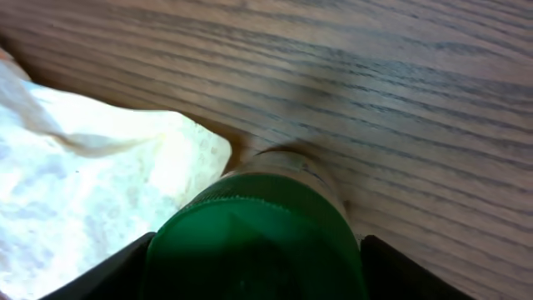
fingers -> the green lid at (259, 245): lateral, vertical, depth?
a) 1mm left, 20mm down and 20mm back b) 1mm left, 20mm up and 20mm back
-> b) 1mm left, 20mm up and 20mm back
